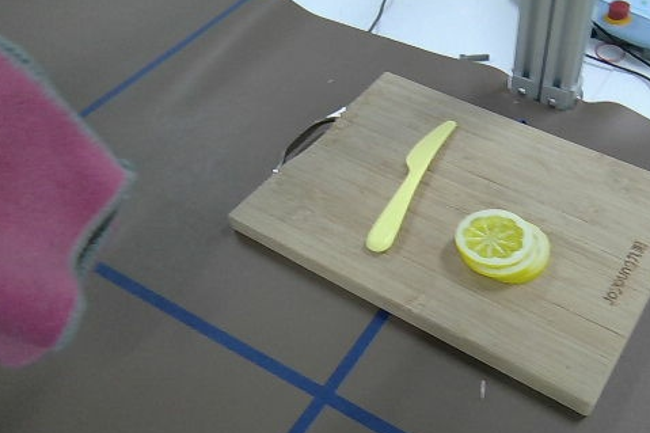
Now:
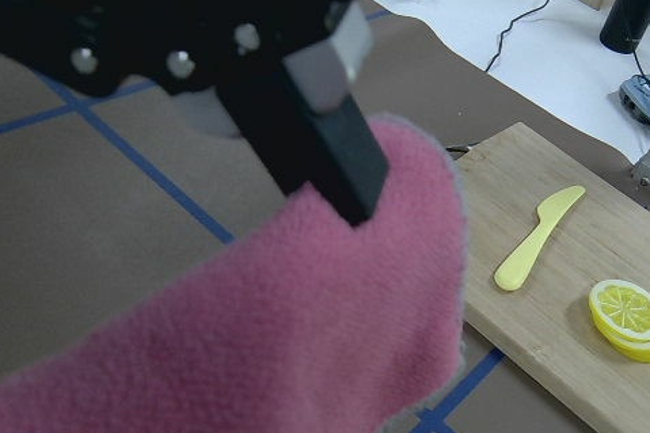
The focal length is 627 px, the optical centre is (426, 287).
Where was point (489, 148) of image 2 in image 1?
[356, 110]
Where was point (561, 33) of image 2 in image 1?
out of view
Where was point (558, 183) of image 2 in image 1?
[428, 125]
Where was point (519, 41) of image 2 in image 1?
out of view
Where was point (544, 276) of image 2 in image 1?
[417, 225]
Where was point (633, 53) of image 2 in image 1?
out of view
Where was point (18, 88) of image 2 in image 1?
out of view
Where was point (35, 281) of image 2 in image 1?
out of view
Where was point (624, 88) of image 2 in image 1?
out of view
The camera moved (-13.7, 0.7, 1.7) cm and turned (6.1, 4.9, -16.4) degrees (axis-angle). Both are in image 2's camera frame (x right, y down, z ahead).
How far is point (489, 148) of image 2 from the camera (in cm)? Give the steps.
In image 1: (356, 110)
Lens distortion: small
Corrected for the turn = (356, 110) rotated by (-6.1, -4.9, 16.4) degrees = (347, 158)
Disparity in x = 347 - 489 = -142 px
Pixels from centre = 347 - 426 = -79 px
Depth = (focal length * move right - pixels from centre * move ahead) / disparity = (627 * (-13.7) - (-79) * 1.7) / (-142) = (-8589.9 - (-134.3)) / (-142) = -8455.6 / (-142) = 59.5 cm
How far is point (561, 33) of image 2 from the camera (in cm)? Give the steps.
In image 1: out of view, so can't triangulate
Depth by eye: about 111.0 cm
